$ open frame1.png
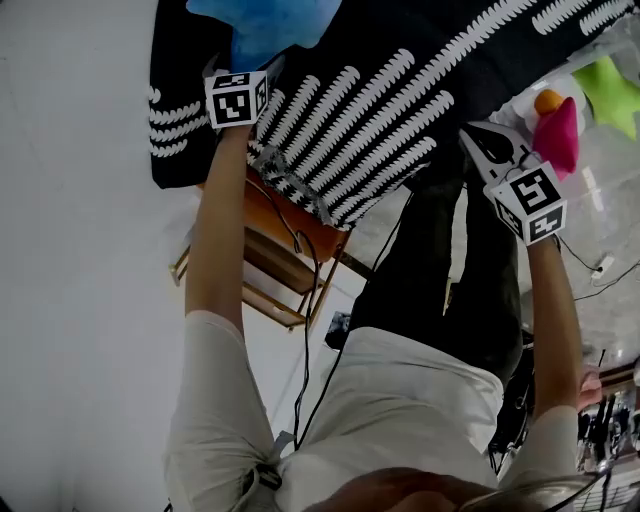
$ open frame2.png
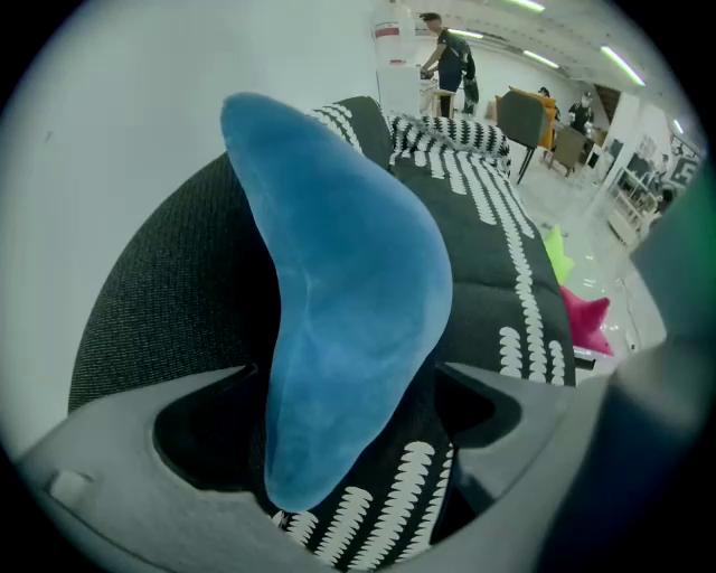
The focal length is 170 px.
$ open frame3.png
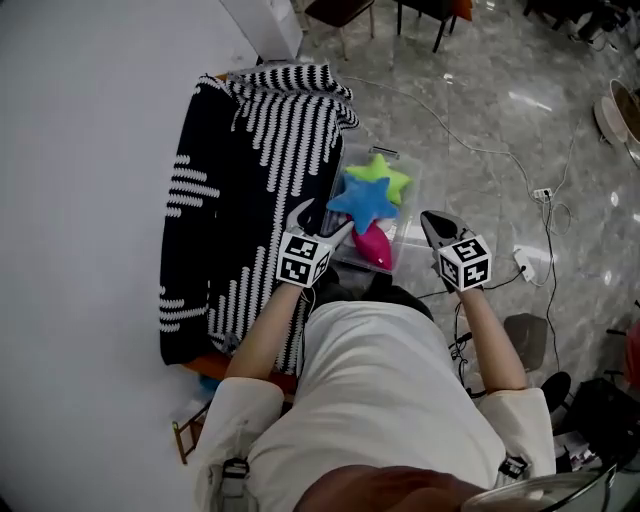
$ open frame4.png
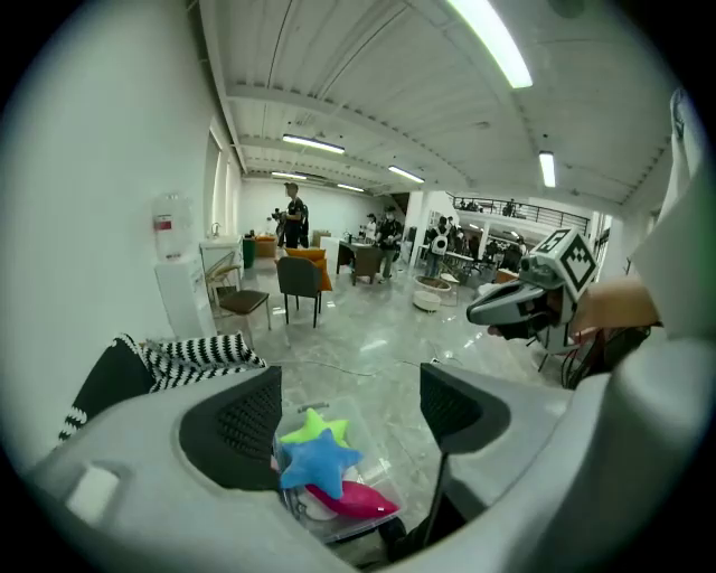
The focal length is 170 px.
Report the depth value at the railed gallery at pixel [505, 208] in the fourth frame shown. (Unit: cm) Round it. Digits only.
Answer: 395
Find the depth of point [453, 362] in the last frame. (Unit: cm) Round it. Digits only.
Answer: 156
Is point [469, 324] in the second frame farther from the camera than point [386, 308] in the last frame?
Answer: No
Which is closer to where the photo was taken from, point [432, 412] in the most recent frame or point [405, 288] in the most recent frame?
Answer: point [432, 412] in the most recent frame
